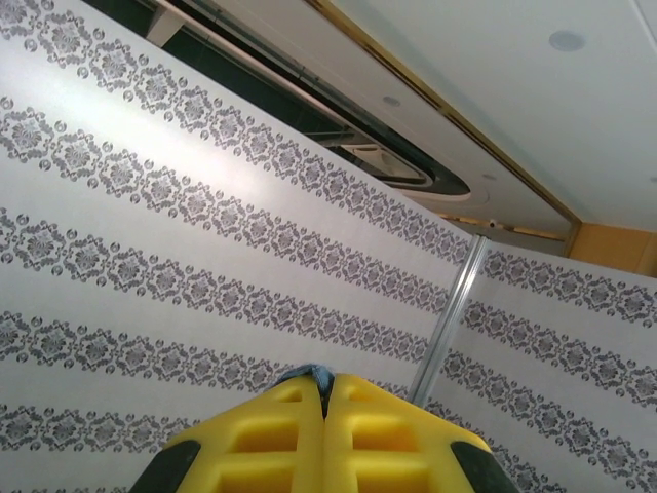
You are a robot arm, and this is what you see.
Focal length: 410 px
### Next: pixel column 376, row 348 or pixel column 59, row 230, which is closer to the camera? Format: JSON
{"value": "pixel column 59, row 230"}

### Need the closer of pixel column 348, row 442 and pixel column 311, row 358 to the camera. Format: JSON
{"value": "pixel column 348, row 442"}

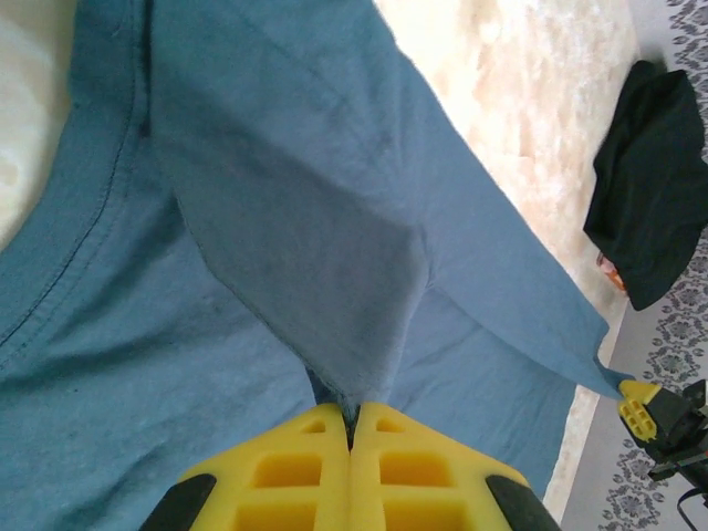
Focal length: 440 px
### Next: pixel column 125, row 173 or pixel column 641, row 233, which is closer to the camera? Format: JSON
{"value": "pixel column 125, row 173"}

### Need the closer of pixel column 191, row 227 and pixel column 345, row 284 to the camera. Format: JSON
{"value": "pixel column 191, row 227"}

